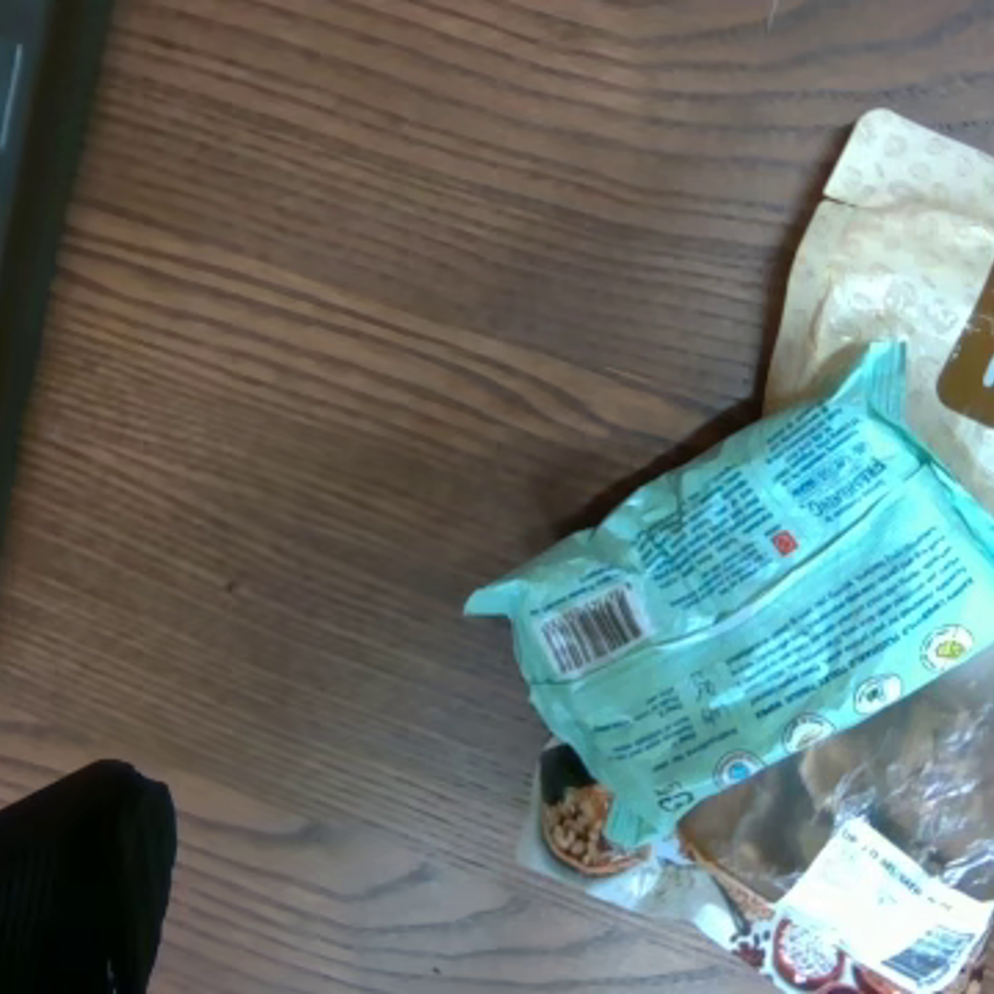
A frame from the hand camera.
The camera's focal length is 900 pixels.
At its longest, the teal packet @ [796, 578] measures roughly 11 cm.
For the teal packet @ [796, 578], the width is 7 cm.
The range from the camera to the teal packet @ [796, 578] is 21 cm.
